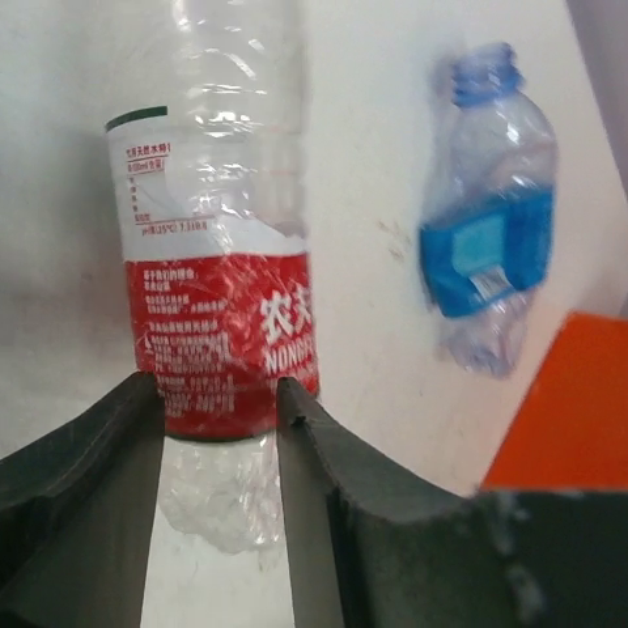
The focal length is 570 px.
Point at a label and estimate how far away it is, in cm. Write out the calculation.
Pixel: (216, 268)
Edge pixels: (127, 282), (307, 260)
Size in pixels = √((307 − 127)² + (282 − 260)²) = 181 px
Real size ≈ 4.8 cm
Distance = focal length × real size / size in pixels = 570 × 4.8 / 181 = 15.1 cm
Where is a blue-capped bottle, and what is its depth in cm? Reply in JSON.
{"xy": [486, 238], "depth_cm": 32.9}
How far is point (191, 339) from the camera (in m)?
0.14
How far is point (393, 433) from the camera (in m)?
0.37
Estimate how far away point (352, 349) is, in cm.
31.4
